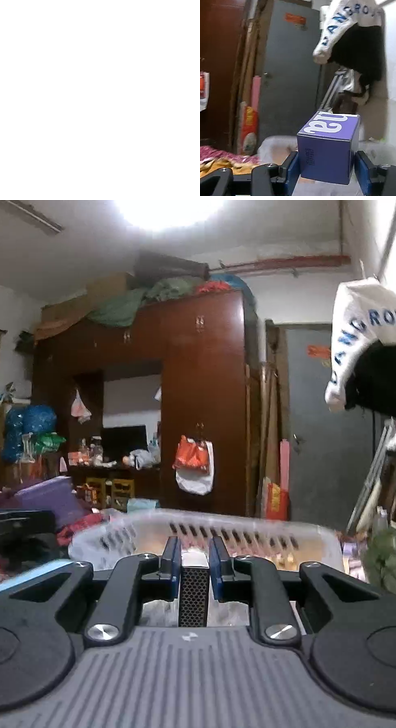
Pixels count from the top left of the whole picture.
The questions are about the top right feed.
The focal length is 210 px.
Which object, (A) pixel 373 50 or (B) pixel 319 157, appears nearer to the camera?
(B) pixel 319 157

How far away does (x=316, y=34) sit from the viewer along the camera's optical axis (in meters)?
2.726

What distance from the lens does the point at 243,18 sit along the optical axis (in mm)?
2336

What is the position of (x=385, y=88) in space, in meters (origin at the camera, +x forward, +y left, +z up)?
(1.291, -0.566, 0.064)

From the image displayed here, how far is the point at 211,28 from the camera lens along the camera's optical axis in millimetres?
2161

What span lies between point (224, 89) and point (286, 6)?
132.6cm

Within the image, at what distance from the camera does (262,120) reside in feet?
8.729

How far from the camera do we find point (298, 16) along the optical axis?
2649 mm

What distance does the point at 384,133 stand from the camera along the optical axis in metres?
1.244

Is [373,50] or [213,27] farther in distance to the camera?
[213,27]

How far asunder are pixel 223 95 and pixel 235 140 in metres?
0.574

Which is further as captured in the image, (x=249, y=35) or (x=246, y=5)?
(x=249, y=35)

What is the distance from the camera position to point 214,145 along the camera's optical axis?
88.46 inches

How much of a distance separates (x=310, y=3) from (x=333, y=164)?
3.001 meters

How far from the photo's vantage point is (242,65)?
99.81 inches

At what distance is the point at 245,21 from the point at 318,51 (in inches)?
61.87

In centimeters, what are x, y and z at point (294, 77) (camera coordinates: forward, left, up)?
(271.6, 4.4, 26.0)
